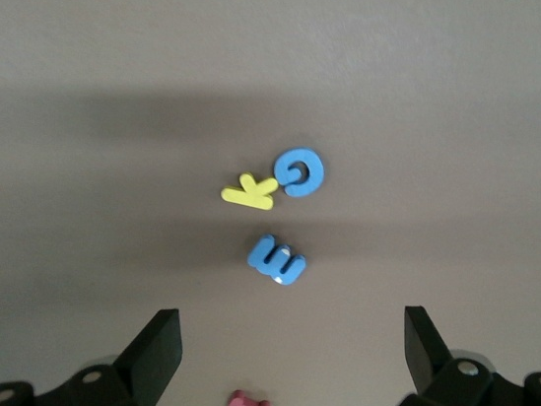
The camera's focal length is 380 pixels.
the blue curled letter at x=299, y=184 forward separation from the gripper tips along the gripper's axis: 9.5 cm
Cam-frame end effector up/down to face the blue curled letter at x=299, y=184: up
